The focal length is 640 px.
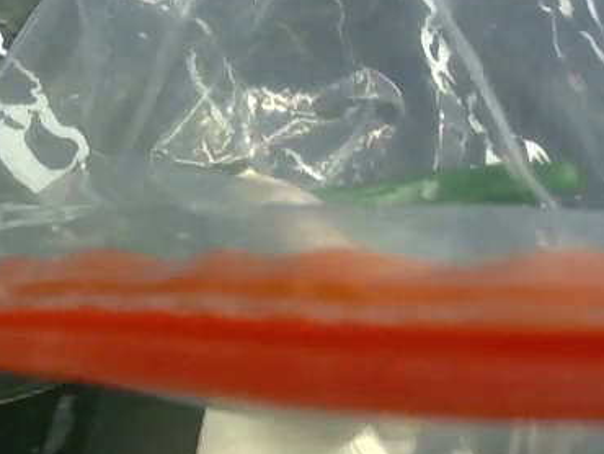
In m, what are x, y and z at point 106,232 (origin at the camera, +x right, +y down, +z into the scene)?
(-0.048, 0.001, 0.163)

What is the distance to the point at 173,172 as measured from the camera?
0.177 m

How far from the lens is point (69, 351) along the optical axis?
8.7 centimetres

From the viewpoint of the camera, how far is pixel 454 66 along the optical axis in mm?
221

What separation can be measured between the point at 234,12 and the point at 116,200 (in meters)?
0.068

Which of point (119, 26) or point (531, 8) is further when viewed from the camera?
point (531, 8)

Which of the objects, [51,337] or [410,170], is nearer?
[51,337]

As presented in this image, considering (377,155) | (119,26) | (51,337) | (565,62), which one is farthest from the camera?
(565,62)

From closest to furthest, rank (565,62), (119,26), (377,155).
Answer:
(119,26)
(377,155)
(565,62)

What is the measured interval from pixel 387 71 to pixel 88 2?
3.83 inches

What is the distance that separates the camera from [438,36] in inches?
8.66

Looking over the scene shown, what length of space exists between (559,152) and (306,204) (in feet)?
0.330

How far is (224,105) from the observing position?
0.188m

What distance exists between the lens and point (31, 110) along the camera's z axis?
0.157m

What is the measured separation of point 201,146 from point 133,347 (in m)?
0.100

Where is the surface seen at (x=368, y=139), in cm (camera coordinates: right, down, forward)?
(2.2, -2.9, 21.1)

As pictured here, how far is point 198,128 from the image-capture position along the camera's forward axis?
0.183m

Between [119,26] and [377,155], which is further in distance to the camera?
[377,155]

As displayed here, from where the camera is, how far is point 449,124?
0.220 m

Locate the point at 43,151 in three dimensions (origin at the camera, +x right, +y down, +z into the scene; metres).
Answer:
(-0.063, -0.019, 0.158)

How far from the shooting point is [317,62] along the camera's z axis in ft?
0.668

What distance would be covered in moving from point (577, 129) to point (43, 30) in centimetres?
18.3

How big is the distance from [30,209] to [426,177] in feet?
0.409
